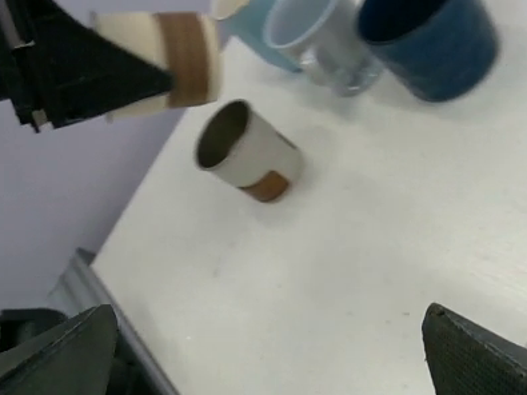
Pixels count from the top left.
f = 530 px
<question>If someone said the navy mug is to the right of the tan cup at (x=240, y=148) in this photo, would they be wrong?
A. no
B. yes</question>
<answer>A. no</answer>
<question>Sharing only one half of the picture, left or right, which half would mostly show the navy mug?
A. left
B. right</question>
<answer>B. right</answer>
